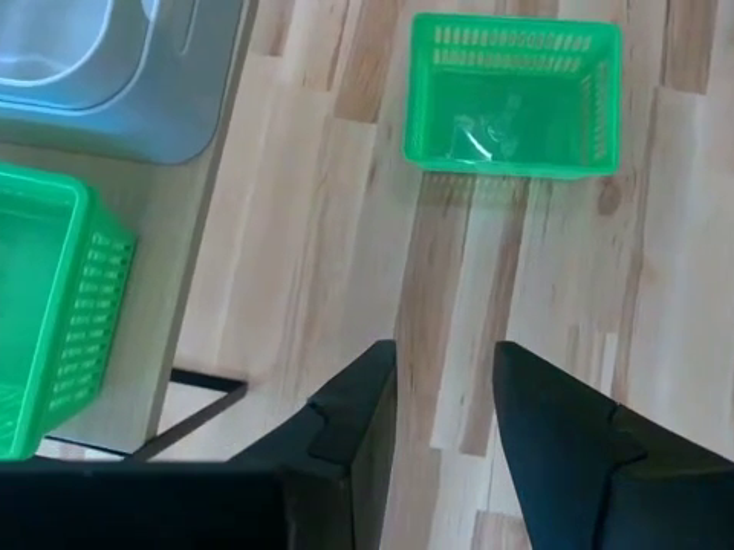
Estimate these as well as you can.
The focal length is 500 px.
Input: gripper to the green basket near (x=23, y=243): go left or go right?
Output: left
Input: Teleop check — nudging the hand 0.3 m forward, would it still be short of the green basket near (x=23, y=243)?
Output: no
